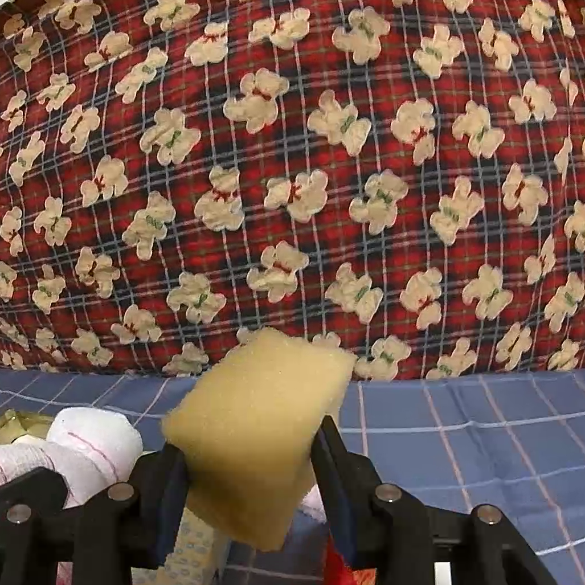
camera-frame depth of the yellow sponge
94 millimeters

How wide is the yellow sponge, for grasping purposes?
42 millimeters

